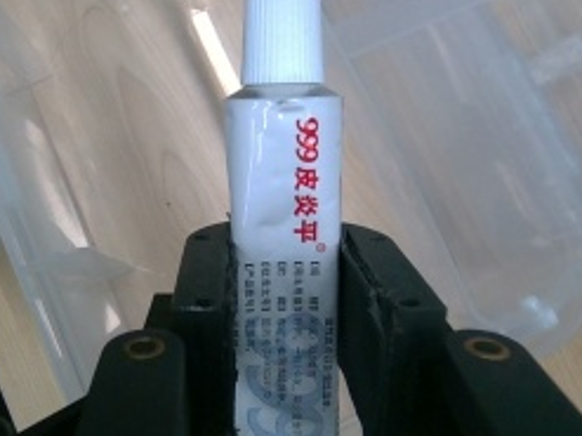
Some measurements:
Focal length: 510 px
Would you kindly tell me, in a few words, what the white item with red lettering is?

A squeeze tube with a cap

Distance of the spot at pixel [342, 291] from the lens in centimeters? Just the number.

9.9

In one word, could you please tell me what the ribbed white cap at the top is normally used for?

Sealing

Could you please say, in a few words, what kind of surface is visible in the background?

A light wood-grain surface

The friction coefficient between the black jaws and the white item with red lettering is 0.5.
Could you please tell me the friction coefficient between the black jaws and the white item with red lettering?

The friction coefficient between them is 0.5.

